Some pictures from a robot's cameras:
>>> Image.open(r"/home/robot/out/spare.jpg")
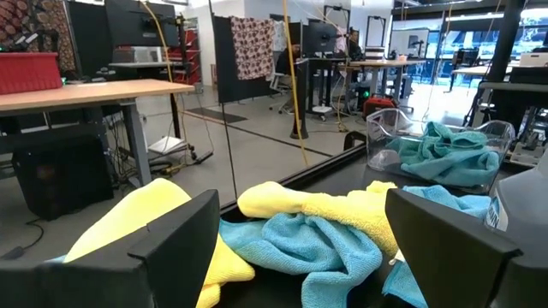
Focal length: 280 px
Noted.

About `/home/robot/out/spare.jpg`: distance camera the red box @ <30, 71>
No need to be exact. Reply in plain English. 1.6 m from the camera.
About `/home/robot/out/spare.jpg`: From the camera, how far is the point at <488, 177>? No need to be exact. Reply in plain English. The camera is 0.5 m from the point at <488, 177>.
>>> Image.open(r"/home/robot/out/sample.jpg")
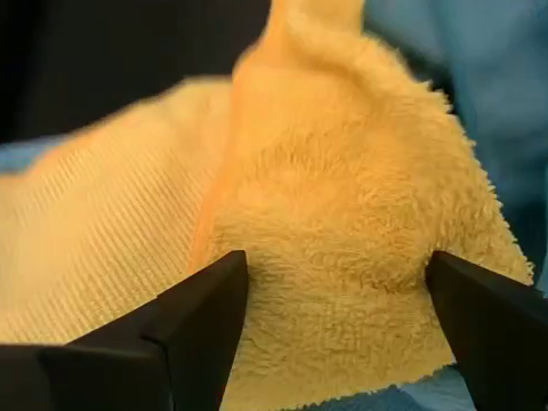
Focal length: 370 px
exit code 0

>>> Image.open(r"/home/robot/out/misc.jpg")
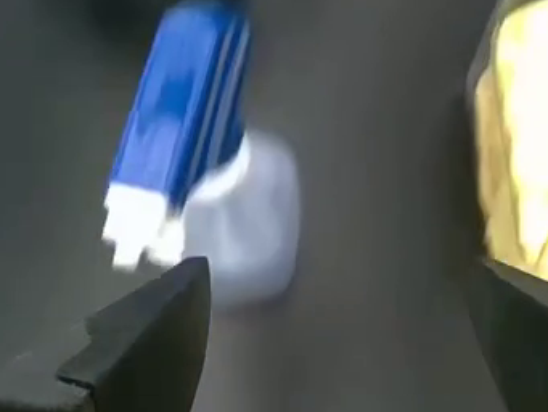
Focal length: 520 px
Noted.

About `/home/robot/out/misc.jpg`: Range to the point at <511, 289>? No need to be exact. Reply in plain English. About 0.1 m from the camera.
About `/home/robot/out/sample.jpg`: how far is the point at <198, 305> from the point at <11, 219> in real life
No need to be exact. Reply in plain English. Roughly 0.1 m.
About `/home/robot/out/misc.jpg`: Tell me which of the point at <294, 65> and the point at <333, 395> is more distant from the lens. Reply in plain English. The point at <294, 65> is further away.
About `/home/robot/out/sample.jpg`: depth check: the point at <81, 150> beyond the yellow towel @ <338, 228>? Yes.
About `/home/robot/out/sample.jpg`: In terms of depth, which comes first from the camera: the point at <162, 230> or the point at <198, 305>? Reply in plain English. The closer one is the point at <198, 305>.
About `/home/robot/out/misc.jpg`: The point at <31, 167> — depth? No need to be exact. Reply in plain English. 0.4 m, roughly.
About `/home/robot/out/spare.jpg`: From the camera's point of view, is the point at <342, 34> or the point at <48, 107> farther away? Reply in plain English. It would be the point at <342, 34>.
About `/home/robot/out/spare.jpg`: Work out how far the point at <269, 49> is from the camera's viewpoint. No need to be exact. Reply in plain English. That's 5.3 m.
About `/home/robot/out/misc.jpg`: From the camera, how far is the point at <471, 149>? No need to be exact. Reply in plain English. I'd say 0.4 m.
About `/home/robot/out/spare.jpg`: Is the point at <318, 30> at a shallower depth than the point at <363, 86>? Yes.
